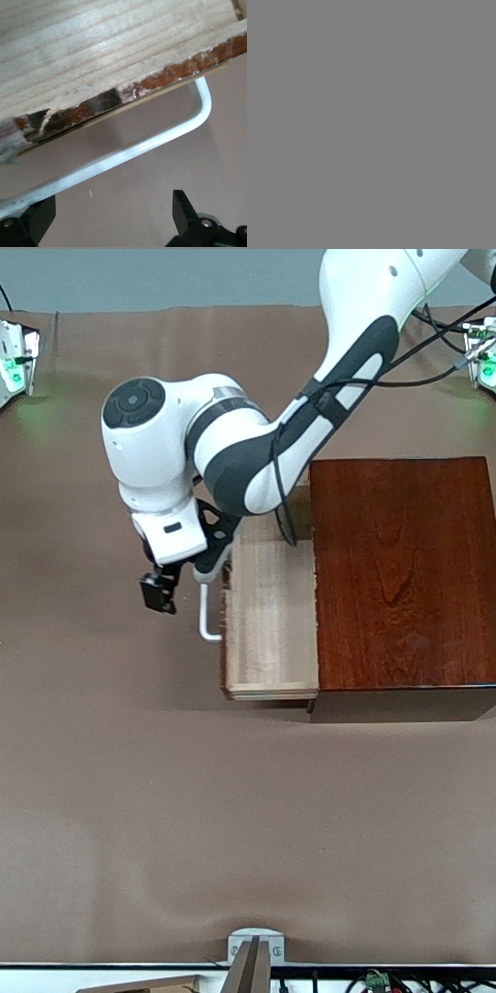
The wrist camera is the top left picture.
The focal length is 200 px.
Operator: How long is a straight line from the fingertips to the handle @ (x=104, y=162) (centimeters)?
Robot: 5.4
